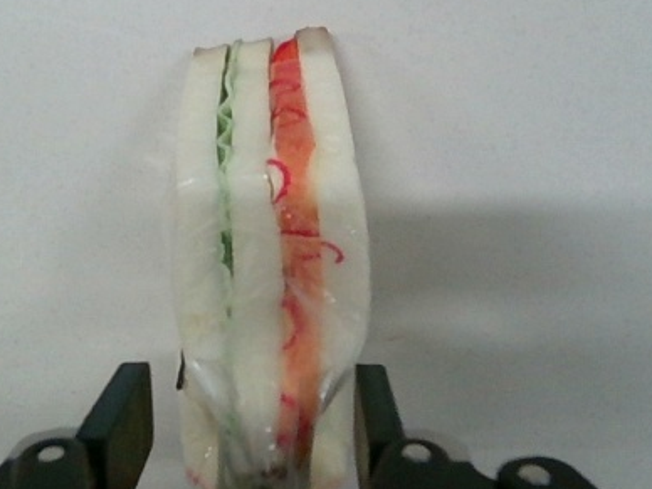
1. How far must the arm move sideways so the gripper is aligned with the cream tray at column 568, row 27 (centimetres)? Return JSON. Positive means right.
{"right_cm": 10.3}
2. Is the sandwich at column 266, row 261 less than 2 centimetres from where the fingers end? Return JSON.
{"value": false}
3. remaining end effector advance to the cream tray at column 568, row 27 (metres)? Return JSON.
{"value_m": 0.074}
